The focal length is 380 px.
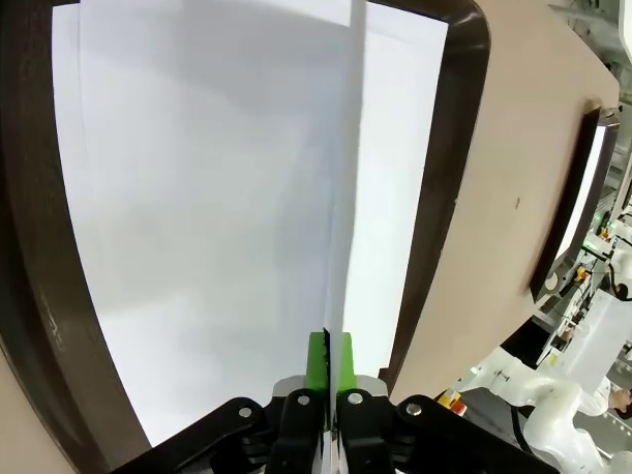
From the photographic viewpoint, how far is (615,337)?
5.904ft

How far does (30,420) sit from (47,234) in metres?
0.127

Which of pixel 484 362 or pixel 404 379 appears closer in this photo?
pixel 404 379

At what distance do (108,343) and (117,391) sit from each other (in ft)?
0.124

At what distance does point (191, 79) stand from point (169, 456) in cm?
13.8

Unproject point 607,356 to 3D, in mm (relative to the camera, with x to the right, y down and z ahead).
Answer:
(1892, 775, 1801)

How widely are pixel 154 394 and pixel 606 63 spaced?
16.347 ft

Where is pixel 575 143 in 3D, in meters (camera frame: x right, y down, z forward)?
(0.432, -0.156, 0.502)

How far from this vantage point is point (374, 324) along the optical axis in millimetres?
314

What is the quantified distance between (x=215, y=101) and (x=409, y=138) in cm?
13.5

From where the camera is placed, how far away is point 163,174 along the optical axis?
15.4 cm

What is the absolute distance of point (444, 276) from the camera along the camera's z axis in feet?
1.222

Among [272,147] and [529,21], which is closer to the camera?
[272,147]

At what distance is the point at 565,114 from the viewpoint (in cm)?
42.4

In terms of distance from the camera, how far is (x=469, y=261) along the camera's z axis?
1.302 feet

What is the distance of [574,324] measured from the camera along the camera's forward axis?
2051 millimetres

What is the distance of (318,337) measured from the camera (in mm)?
133

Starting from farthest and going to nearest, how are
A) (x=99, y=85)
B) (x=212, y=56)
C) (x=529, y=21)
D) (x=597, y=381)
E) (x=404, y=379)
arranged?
(x=597, y=381), (x=404, y=379), (x=529, y=21), (x=212, y=56), (x=99, y=85)

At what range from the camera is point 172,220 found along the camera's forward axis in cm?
16.5

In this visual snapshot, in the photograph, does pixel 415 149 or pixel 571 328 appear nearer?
pixel 415 149

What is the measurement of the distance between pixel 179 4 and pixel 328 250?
16.6cm

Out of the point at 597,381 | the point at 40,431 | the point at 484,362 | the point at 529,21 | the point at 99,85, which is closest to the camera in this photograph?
the point at 99,85

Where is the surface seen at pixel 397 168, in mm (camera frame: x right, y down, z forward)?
(54, -46, 243)
